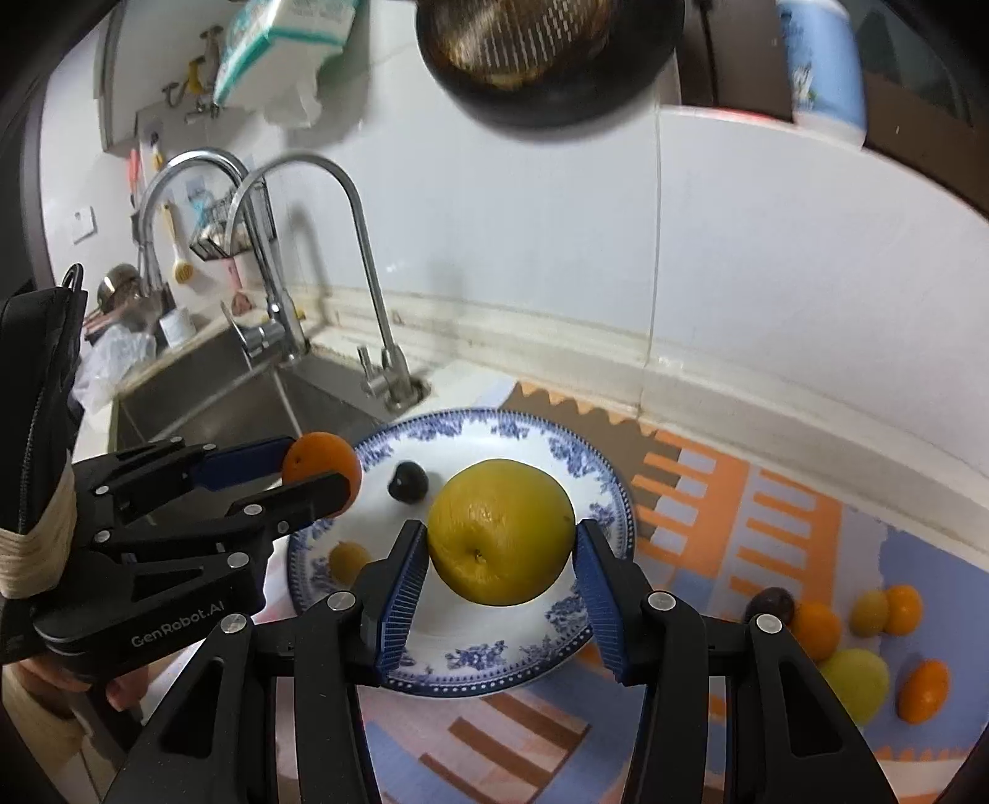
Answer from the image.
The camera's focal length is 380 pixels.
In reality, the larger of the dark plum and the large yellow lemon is the large yellow lemon.
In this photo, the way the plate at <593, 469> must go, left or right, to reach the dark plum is left.
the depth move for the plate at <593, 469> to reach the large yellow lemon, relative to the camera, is closer
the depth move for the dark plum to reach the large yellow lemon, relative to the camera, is closer
